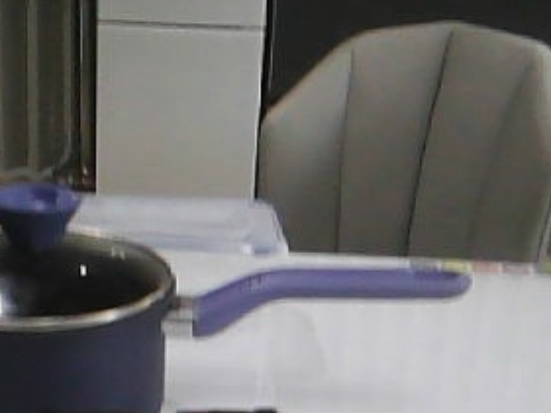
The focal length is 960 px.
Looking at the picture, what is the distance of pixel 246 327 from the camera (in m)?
0.753

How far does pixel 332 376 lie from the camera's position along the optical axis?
26.87 inches

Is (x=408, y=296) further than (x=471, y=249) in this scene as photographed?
No

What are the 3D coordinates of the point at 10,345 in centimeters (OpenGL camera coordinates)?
(-14.1, -7.5, -50.4)

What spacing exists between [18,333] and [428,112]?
3.950ft

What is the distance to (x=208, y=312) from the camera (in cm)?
58.5

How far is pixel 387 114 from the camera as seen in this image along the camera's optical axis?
1.628 meters

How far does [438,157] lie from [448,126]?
52 millimetres

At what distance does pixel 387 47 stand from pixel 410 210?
0.270 meters

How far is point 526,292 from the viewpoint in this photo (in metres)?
0.878

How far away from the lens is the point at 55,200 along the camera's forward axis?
573mm

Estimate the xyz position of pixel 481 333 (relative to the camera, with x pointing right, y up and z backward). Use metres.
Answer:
(0.158, -0.099, -0.782)

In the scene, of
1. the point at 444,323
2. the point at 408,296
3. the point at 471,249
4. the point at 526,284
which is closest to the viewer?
the point at 408,296

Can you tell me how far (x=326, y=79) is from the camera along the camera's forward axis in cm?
162.5

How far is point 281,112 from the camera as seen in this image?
160.2 cm

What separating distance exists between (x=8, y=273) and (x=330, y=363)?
244 mm

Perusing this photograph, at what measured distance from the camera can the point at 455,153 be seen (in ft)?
5.182

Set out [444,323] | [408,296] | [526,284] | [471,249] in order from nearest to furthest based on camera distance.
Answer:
[408,296], [444,323], [526,284], [471,249]

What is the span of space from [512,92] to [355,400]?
974mm

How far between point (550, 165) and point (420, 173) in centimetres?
24.0

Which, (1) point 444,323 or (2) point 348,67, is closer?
(1) point 444,323

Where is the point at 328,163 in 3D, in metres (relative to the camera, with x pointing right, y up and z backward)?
(0.086, 0.071, -1.634)

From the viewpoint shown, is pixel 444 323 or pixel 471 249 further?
pixel 471 249
